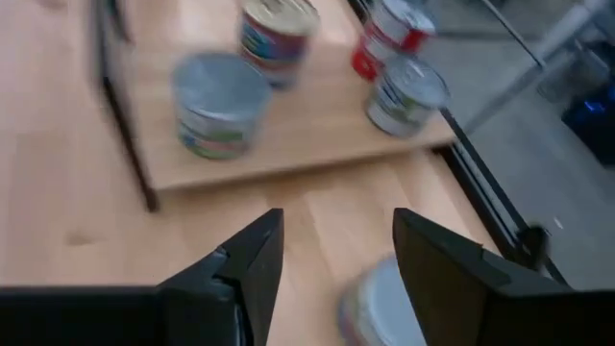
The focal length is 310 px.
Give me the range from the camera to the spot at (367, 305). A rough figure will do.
25 cm
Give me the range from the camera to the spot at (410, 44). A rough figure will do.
40 cm
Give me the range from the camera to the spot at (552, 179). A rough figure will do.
195 cm
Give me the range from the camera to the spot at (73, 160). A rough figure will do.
31 cm
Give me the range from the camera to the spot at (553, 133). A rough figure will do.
225 cm
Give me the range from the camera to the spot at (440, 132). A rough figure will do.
45 cm
